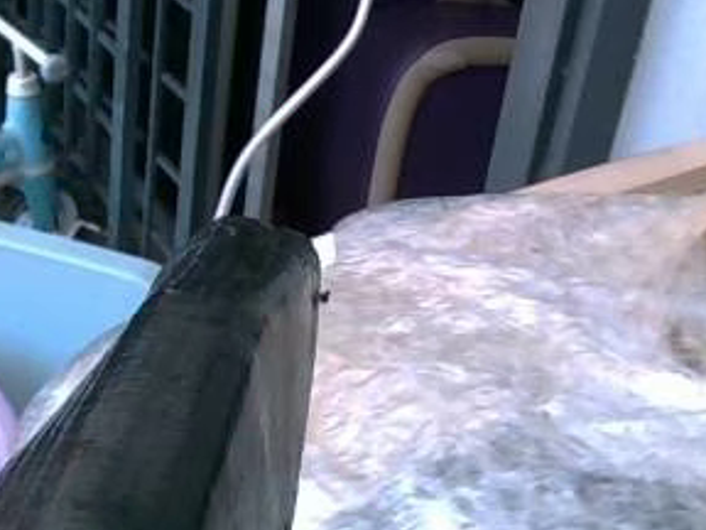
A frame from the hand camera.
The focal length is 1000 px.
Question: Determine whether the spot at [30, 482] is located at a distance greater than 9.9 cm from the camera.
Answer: no

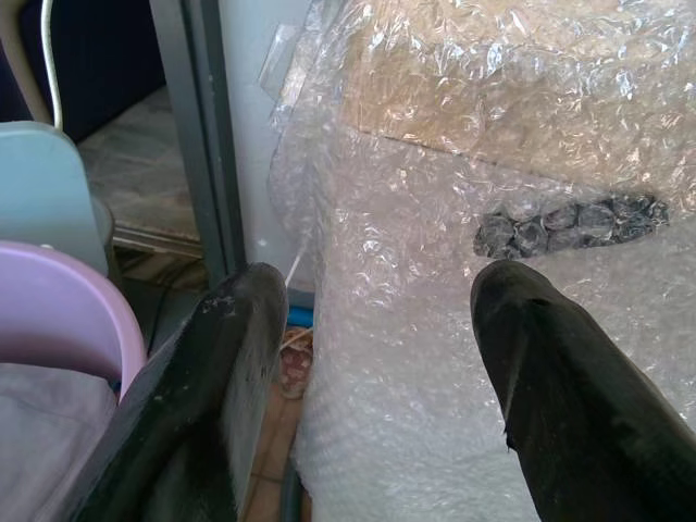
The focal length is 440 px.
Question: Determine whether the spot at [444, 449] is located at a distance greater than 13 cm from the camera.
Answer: yes

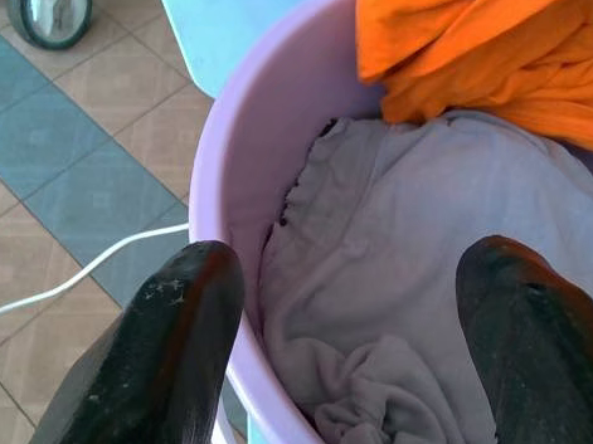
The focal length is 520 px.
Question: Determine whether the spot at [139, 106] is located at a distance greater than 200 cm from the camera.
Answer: no

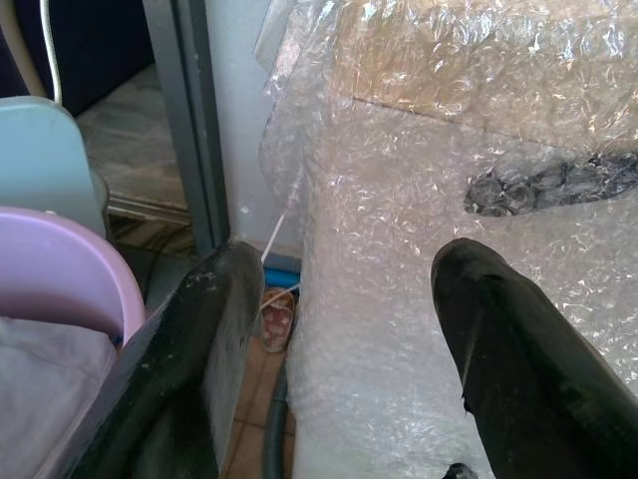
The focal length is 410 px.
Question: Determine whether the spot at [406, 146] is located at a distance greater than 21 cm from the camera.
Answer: no

